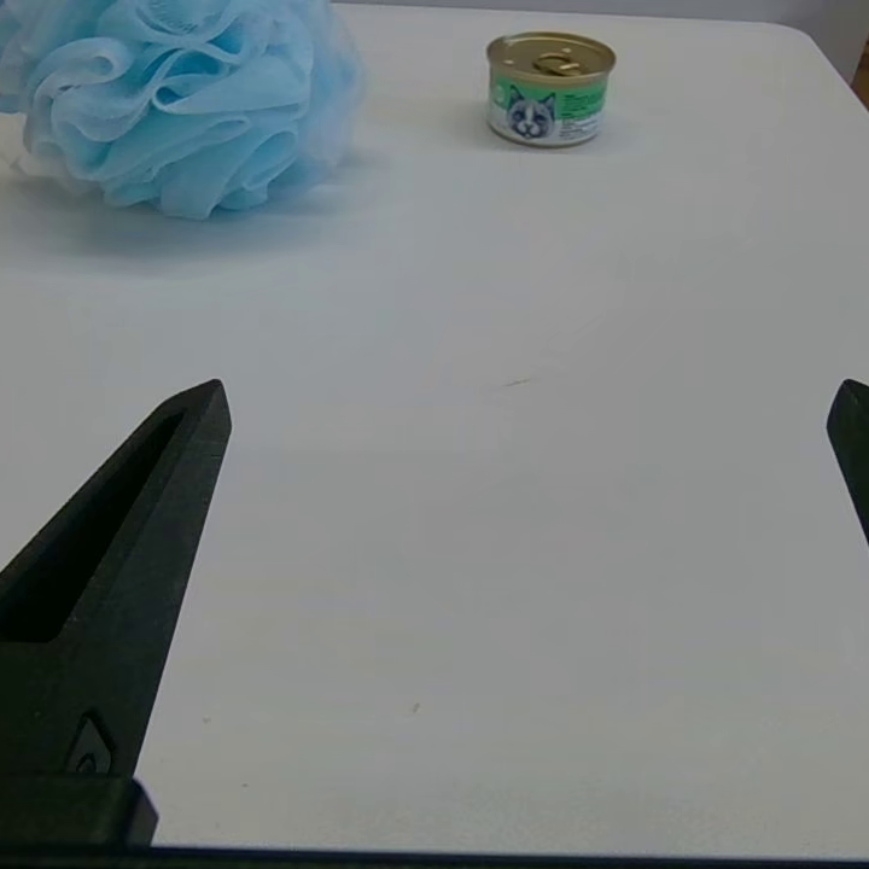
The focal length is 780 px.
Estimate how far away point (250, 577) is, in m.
0.254
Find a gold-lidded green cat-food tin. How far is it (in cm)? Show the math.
Position in the image: (549, 87)
Endpoints: (489, 89), (606, 89)
Size in pixels = 606 - 489 = 117 px
Actual size ≈ 6.9 cm
Distance from the camera = focal length × actual size / size in pixels = 780 × 6.9 / 117 = 46.0 cm
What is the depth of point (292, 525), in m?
0.269
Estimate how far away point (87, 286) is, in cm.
36.1
